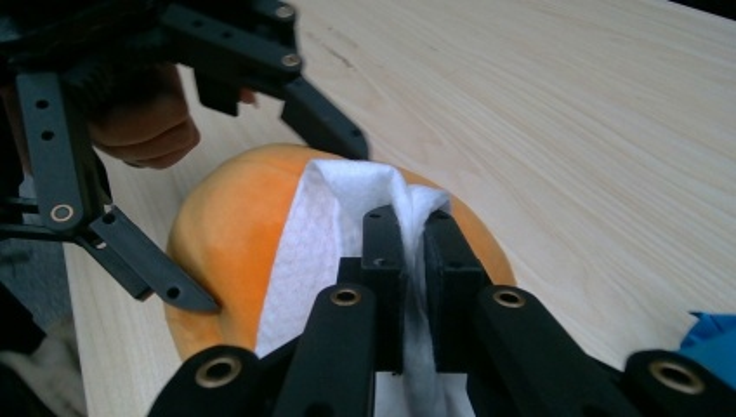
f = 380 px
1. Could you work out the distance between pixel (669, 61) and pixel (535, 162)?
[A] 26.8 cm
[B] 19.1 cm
B
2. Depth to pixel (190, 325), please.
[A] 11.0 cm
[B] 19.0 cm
A
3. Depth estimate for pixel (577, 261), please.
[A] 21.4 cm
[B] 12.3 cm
A
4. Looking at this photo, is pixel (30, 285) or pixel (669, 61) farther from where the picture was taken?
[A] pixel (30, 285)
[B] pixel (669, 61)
A
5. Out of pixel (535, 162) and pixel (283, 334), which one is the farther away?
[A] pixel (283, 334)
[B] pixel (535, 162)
B
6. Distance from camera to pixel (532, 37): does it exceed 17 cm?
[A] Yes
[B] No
A
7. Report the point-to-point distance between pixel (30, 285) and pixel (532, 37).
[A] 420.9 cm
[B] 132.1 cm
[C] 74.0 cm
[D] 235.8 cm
B
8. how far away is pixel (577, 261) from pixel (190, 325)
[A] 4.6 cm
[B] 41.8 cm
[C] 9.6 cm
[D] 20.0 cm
D
